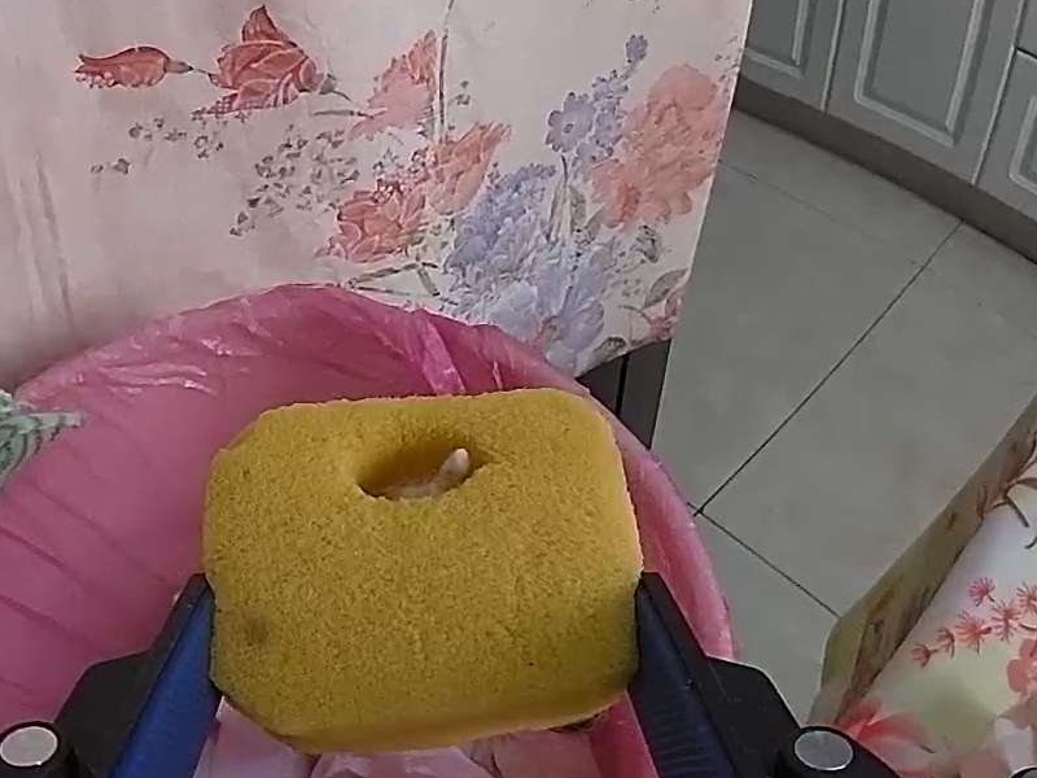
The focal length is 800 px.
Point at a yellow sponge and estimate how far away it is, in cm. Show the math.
Pixel: (477, 607)
Opposite edges: (212, 585), (640, 559)
Size in pixels = √((640 - 212)² + (585 - 559)²) = 429 px
Physical size ≈ 6.2 cm
Depth = focal length × physical size / size in pixels = 800 × 6.2 / 429 = 11.6 cm
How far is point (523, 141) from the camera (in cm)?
41.2
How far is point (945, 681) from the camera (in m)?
0.21
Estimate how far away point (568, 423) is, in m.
0.13
